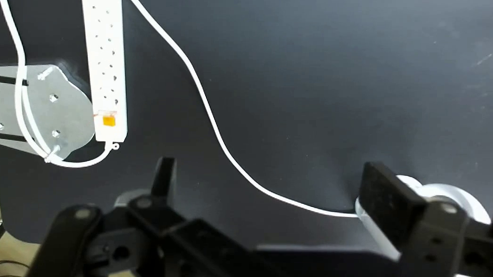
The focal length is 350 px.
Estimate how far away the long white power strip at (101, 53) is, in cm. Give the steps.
Physical size ≈ 5.8 cm
Endpoints: (87, 55), (123, 52)
Apparent size = sqrt((123 - 87)^2 + (55 - 52)^2) = 36 px
Distance from the camera = focal length * physical size / apparent size = 350 * 5.8 / 36 = 56.4 cm
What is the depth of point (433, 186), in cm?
62.8
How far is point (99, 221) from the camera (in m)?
0.11
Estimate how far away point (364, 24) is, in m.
0.55
